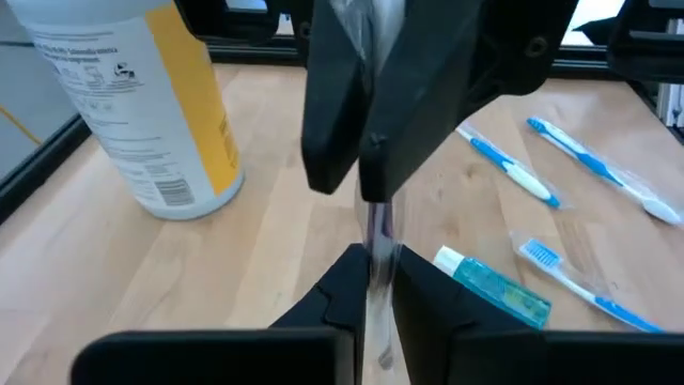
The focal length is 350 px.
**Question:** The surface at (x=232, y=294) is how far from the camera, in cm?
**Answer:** 28.2

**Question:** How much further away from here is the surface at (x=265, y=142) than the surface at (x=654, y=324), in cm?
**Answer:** 15.5

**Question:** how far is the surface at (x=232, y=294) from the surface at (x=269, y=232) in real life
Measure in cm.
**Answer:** 6.6

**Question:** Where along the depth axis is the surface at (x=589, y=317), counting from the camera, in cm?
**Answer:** 26.6

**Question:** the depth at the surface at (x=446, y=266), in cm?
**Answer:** 28.1

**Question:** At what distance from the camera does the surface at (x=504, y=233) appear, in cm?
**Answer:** 32.1

